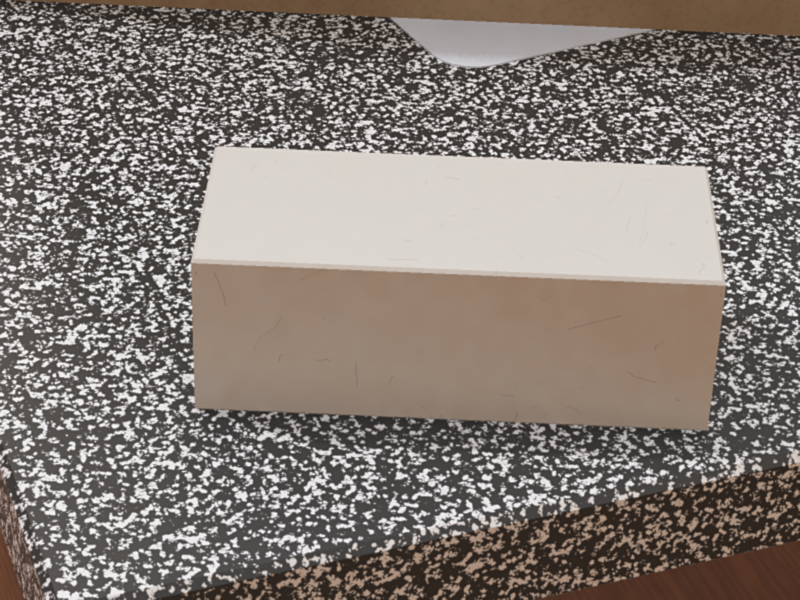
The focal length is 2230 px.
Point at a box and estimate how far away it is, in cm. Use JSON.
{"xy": [457, 288], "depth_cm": 53.0}
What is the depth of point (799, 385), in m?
0.569
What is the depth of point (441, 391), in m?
0.547
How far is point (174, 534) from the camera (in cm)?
51.3
